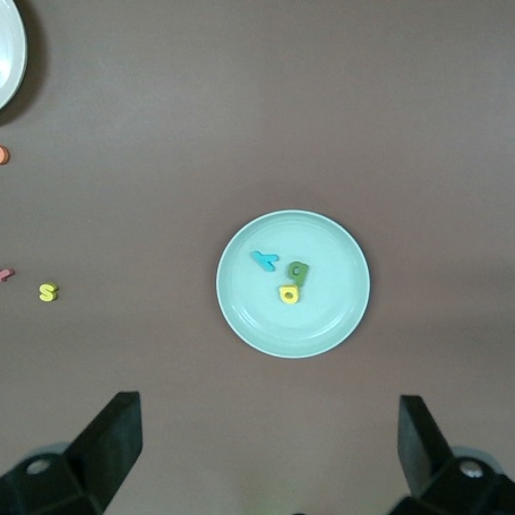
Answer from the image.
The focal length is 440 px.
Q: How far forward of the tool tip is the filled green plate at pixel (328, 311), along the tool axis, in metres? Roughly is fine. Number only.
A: 0.42
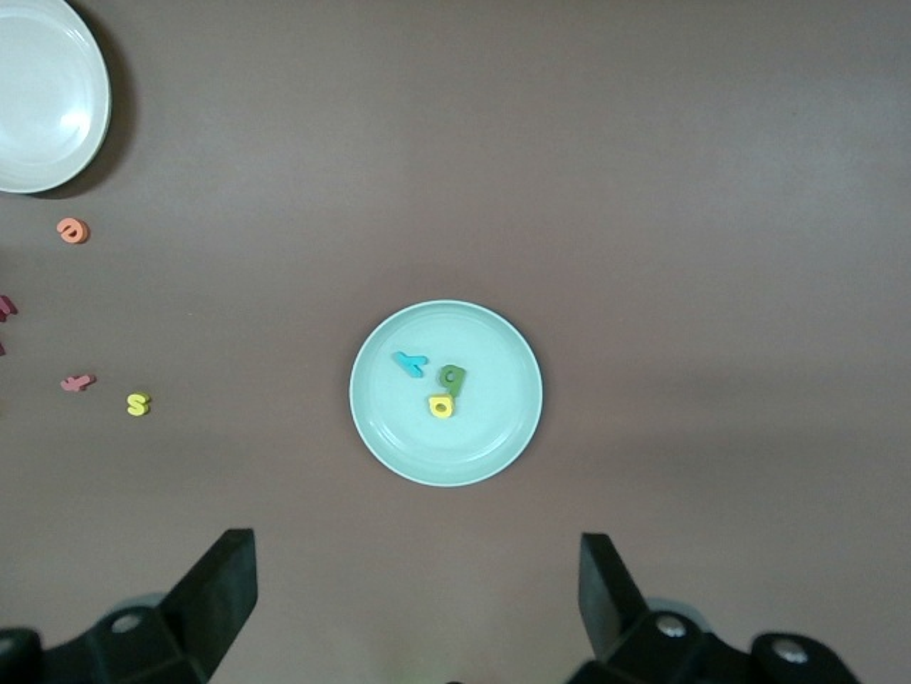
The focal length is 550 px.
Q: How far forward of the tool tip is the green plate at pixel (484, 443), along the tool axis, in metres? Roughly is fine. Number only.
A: 0.42
